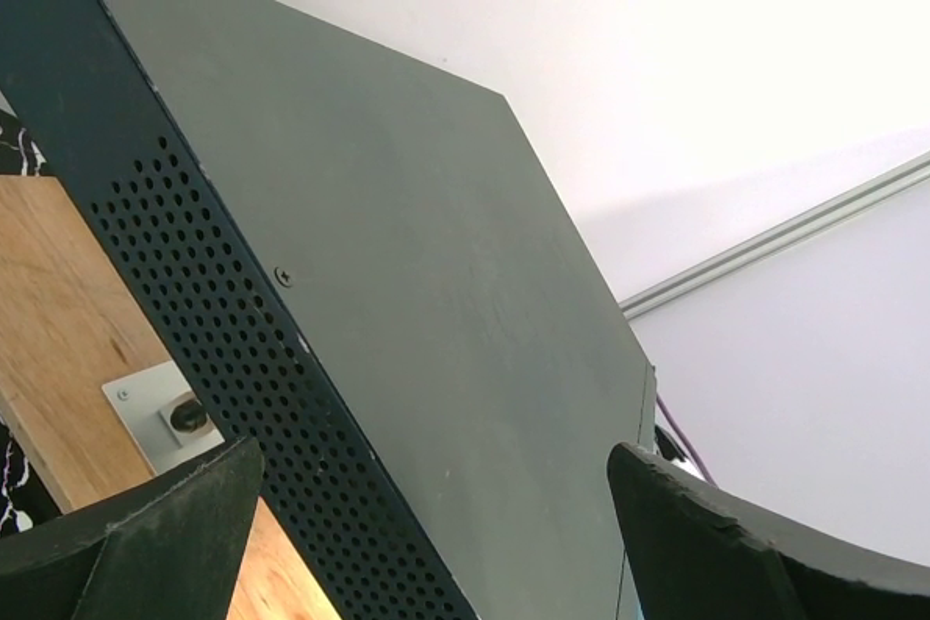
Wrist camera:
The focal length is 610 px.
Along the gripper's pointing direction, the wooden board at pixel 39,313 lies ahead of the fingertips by 8.8 inches.
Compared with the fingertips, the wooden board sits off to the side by 11.0 inches to the left.
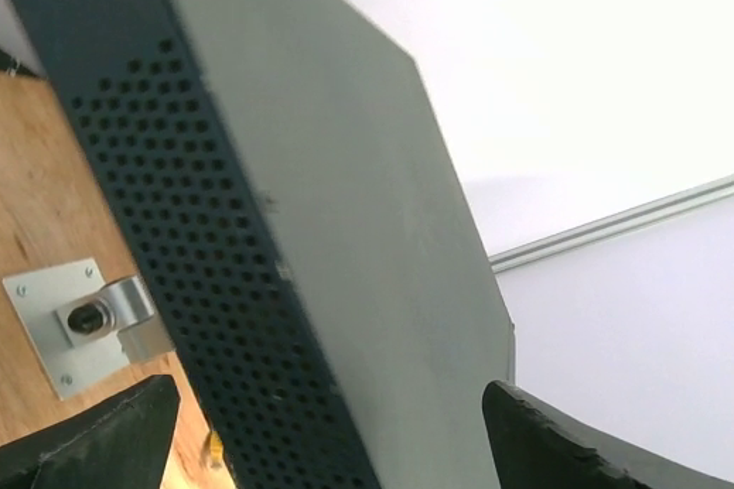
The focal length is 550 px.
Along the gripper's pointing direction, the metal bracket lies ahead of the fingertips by 7.2 inches.
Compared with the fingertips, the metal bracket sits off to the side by 7.3 inches to the left.
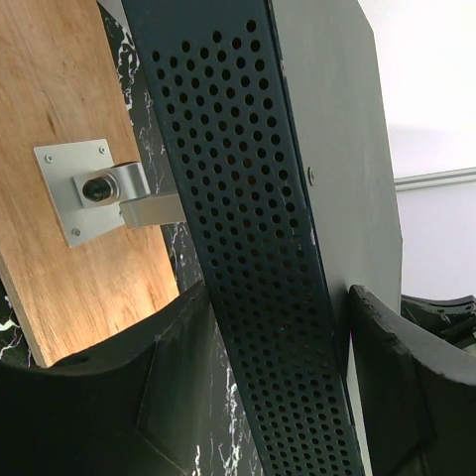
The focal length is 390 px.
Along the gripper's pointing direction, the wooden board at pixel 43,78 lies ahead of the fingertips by 11.0 inches.
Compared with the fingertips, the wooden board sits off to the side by 9.4 inches to the left.
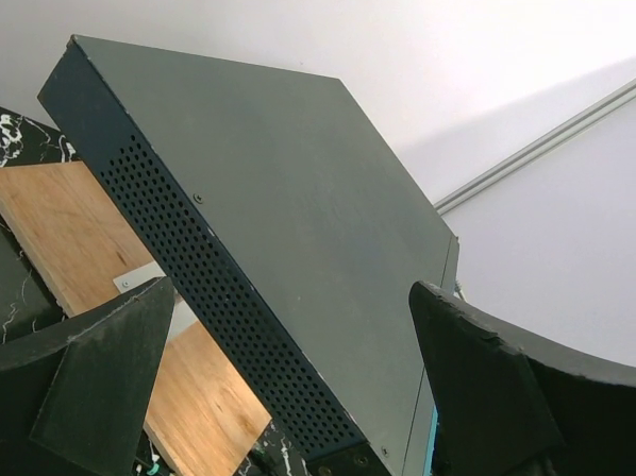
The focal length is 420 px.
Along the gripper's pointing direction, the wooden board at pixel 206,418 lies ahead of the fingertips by 2.9 inches.
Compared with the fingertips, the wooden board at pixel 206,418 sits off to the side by 4.2 inches to the left.
